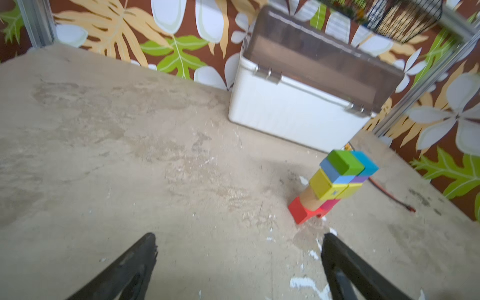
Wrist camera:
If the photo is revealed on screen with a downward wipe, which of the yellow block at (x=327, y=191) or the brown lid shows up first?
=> the brown lid
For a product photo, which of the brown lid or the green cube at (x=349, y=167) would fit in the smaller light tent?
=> the green cube
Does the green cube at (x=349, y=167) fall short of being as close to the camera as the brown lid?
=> no
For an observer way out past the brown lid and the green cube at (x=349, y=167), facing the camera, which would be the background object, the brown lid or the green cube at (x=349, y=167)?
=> the green cube
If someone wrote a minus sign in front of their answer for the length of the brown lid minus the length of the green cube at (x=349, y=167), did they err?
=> yes
